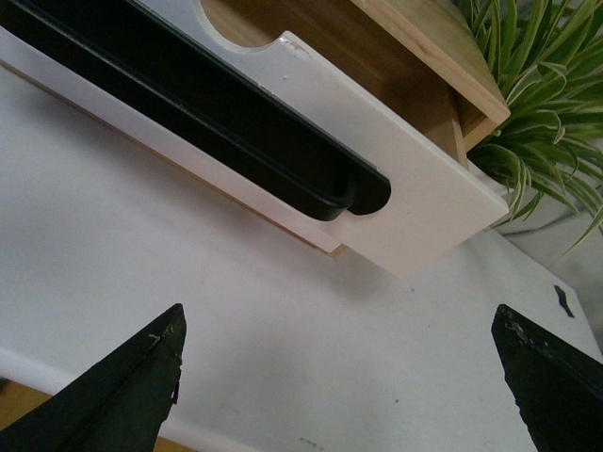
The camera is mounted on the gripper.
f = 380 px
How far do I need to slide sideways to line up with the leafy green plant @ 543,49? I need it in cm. right by 24.7 centimeters
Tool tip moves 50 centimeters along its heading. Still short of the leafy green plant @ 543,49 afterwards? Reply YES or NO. NO
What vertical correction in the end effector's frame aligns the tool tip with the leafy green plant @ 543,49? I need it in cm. up by 3.9 centimeters
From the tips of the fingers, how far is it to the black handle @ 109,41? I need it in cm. 14.1 centimeters
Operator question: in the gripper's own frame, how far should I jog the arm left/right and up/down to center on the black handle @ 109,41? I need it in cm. left by 8.7 centimeters, up by 6.0 centimeters
